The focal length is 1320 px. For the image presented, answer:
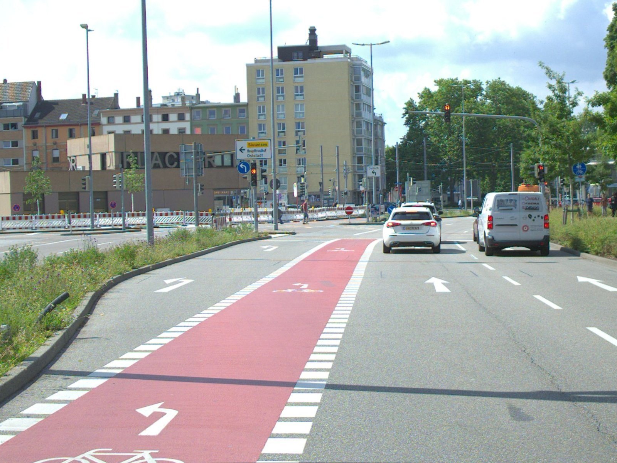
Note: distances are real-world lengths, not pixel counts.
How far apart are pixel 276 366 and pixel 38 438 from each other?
13.4ft

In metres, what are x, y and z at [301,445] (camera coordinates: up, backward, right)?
(-1.33, -8.24, -0.04)

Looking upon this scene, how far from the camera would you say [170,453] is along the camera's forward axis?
7957mm

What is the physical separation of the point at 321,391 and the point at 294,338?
4.25 meters

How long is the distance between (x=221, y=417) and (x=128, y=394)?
4.57 ft

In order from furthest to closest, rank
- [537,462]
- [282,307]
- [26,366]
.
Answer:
[282,307], [26,366], [537,462]

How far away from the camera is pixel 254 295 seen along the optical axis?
22.1m

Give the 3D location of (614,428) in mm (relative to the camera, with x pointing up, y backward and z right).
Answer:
(-1318, -8894, 2062)

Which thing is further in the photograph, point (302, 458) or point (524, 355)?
point (524, 355)

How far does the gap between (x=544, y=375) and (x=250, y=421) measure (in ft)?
11.6

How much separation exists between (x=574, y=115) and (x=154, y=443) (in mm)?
40395

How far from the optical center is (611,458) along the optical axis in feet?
26.0

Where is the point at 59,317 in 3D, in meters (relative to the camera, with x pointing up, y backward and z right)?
(-0.96, -14.82, -2.80)

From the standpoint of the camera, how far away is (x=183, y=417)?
9381 millimetres

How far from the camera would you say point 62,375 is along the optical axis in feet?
38.3

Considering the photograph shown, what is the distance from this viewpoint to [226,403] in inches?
398

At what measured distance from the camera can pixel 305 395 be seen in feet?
34.4

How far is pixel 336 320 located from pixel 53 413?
317 inches

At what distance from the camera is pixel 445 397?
1043 centimetres

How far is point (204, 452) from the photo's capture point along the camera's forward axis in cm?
803

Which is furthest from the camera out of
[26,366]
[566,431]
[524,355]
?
[524,355]

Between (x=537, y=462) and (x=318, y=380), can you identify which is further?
(x=318, y=380)

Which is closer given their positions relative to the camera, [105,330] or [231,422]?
[231,422]
